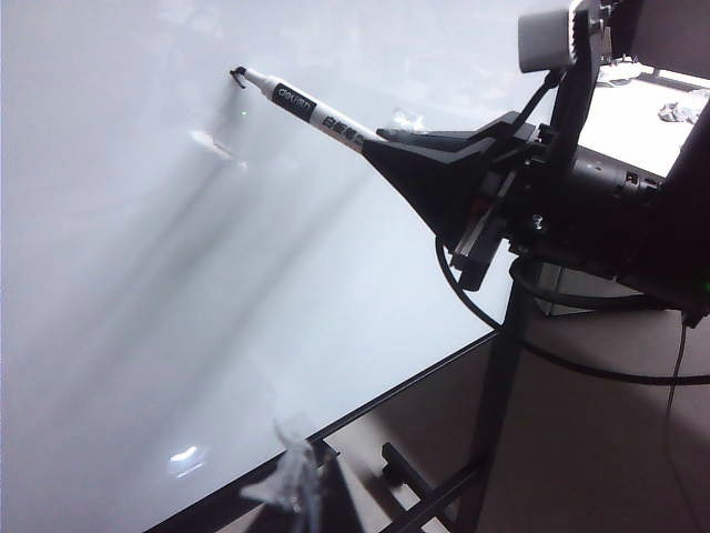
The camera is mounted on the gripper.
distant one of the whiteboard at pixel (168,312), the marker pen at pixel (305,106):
The whiteboard
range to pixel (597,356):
164 cm
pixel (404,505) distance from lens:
122 cm
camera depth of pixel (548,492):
124 cm
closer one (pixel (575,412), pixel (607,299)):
Pixel (607,299)
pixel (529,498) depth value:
123 cm
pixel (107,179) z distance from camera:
31 cm
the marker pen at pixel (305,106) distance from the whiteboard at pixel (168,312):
18 cm
